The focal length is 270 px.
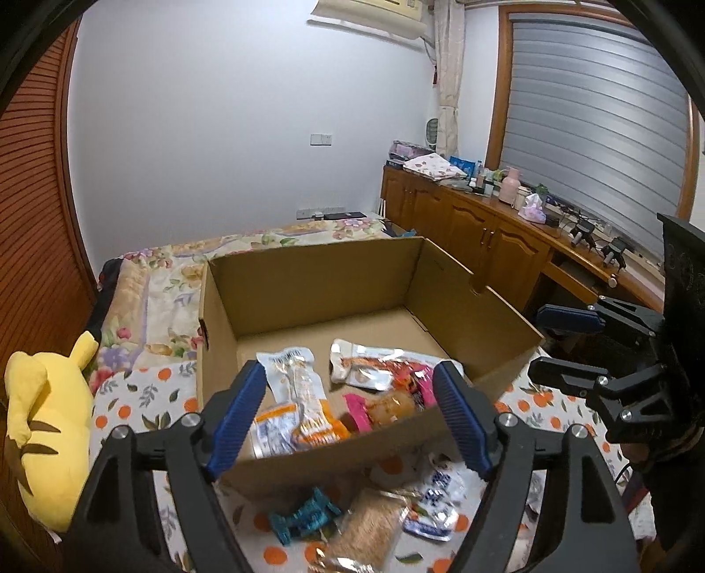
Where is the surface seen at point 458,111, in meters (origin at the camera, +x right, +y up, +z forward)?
(0.867, 1.451, 1.686)

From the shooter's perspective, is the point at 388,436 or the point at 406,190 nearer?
the point at 388,436

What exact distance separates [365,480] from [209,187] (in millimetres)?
1962

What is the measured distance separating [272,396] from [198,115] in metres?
1.869

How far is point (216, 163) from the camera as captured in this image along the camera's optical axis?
1549mm

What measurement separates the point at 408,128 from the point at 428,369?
2.307m

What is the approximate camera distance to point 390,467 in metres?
0.227

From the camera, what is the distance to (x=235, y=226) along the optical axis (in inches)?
74.30

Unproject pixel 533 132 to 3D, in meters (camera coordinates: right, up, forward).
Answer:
(1.232, 1.077, 1.269)

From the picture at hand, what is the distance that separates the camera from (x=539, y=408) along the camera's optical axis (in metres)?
0.283

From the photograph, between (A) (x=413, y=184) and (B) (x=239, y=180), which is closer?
(B) (x=239, y=180)

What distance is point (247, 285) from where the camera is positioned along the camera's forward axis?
31.6 centimetres

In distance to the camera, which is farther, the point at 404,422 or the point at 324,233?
the point at 324,233

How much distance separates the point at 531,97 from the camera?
115.8cm

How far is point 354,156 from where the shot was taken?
198.2cm

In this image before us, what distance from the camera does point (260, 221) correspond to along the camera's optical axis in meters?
1.964

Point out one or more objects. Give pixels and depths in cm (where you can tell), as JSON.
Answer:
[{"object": "open cardboard box", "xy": [309, 282], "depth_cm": 35.1}, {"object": "yellow plush toy", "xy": [40, 423]}, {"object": "wooden cabinet", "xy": [485, 229], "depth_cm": 139.8}, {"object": "beige packet", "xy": [370, 529]}, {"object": "teal wrapped snack", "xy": [304, 520], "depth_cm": 16.2}]

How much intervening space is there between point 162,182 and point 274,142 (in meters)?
0.851
